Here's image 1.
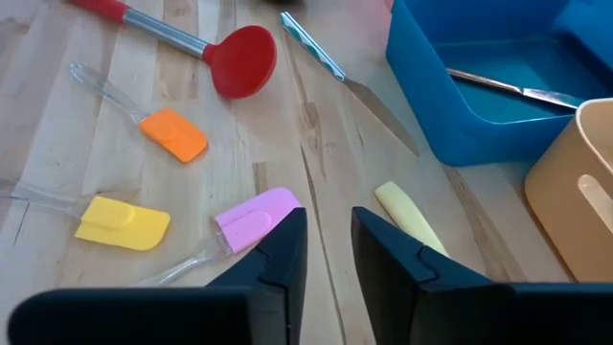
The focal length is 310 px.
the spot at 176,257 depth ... 0.215 metres
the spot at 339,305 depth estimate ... 0.205 metres
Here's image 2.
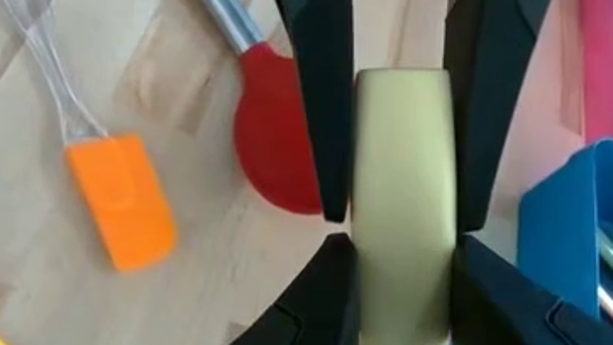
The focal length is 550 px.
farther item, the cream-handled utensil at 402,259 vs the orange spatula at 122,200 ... The orange spatula
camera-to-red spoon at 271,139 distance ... 0.274 metres
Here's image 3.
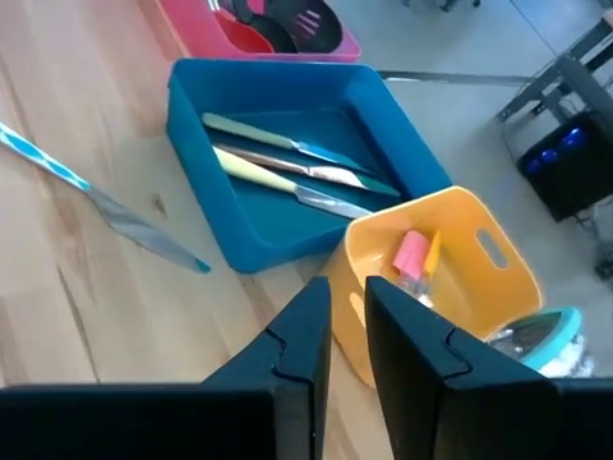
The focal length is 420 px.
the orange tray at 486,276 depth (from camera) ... 0.431 metres
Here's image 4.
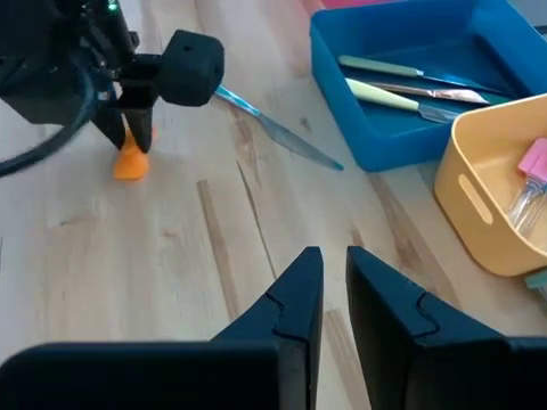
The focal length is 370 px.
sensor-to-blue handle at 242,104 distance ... 0.409 metres
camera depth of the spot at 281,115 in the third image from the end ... 0.278 metres
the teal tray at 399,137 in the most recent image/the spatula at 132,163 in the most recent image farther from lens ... The spatula
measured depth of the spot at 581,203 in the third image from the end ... 0.289 metres
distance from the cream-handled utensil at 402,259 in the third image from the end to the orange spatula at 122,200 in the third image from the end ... 0.181 metres
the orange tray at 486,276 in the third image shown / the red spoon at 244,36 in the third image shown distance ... 0.376 metres
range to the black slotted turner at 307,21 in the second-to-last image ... 0.514 metres
